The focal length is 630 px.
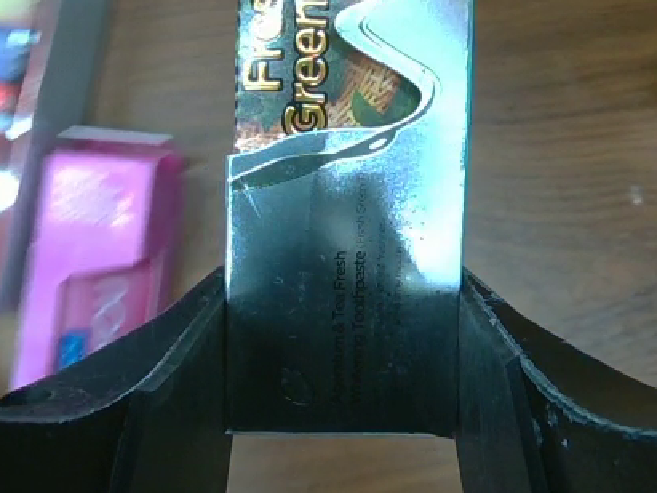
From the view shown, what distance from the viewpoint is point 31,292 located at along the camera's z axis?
21.0cm

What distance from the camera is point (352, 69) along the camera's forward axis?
12.4 centimetres

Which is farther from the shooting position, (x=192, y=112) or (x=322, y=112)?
(x=192, y=112)

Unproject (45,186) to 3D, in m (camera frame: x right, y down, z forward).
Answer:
(-0.094, -0.020, 0.210)

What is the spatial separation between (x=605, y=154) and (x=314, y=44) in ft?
0.541

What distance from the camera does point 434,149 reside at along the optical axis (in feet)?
0.411

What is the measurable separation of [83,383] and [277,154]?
6.0 centimetres

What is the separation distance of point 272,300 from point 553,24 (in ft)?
0.602

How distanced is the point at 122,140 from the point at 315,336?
126 millimetres

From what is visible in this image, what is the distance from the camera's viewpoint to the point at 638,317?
0.803ft

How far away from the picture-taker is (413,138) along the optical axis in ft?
0.410

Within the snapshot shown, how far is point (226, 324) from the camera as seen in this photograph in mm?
128

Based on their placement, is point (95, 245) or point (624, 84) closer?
point (95, 245)

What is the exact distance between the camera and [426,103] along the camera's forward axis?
12.4cm

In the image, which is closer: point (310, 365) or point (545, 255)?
point (310, 365)

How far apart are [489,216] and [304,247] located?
0.136 m

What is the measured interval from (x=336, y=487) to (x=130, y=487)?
7.06 inches

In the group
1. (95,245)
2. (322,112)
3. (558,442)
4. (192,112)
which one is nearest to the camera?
(558,442)

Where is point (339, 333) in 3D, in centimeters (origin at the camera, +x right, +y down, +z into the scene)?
(0.2, 1.7, 12.7)

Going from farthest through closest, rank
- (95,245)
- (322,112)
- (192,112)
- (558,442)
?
(192,112) → (95,245) → (322,112) → (558,442)

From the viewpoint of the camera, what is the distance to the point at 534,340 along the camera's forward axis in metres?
0.098

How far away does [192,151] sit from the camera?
0.243 metres

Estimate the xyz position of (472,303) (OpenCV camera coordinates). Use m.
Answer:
(0.027, 0.011, 0.120)
